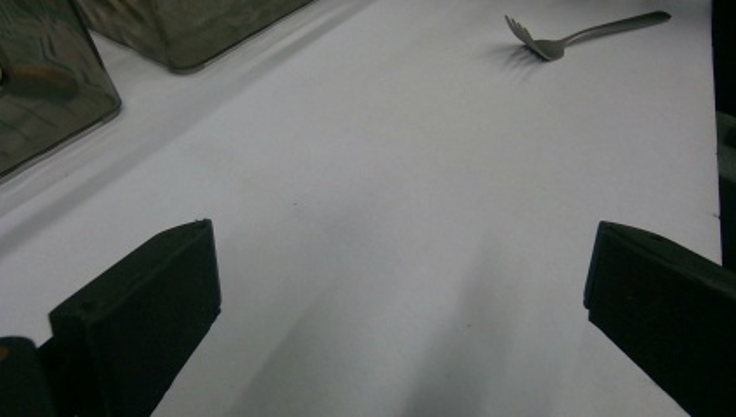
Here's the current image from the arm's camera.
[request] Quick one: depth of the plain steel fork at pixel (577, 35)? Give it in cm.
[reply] About 26.8 centimetres
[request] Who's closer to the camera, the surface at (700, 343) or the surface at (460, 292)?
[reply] The surface at (700, 343)
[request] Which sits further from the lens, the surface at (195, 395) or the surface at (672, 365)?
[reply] The surface at (195, 395)
